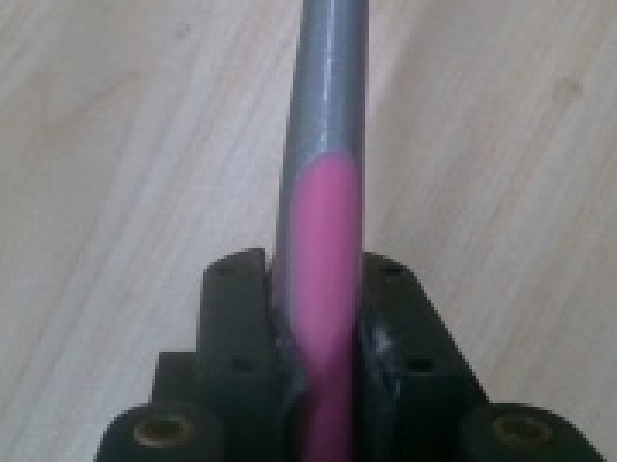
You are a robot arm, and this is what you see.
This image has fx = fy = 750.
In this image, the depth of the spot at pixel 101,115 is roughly 17.0 centimeters.
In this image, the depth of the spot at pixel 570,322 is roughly 15.6 centimeters.
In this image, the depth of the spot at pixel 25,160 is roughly 16.9 centimeters.
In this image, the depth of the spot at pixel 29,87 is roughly 17.3 centimeters.
